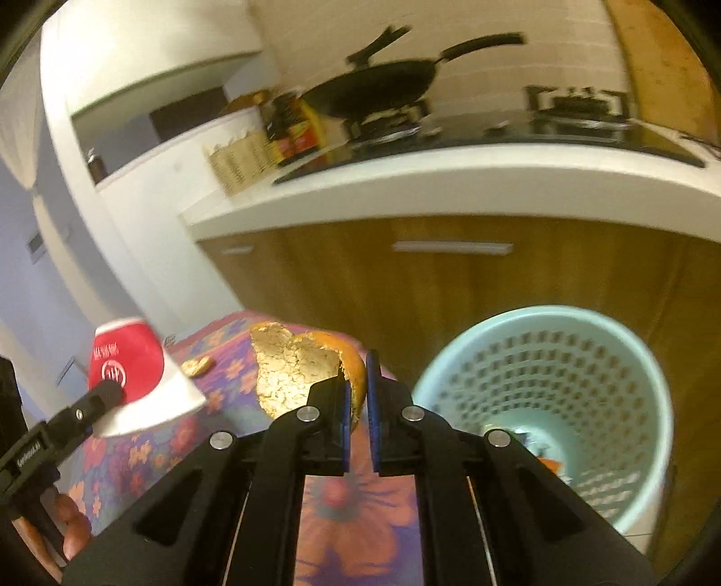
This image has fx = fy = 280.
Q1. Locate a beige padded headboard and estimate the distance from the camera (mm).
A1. I don't see a beige padded headboard.

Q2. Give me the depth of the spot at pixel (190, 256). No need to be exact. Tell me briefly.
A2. Maybe 689 millimeters.

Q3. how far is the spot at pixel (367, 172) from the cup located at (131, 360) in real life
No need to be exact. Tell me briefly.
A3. Around 314 millimeters, point to point.

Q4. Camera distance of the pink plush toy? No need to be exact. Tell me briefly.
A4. I can't see the pink plush toy here.

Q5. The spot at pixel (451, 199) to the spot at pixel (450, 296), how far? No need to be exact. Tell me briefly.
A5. That's roughly 153 millimeters.

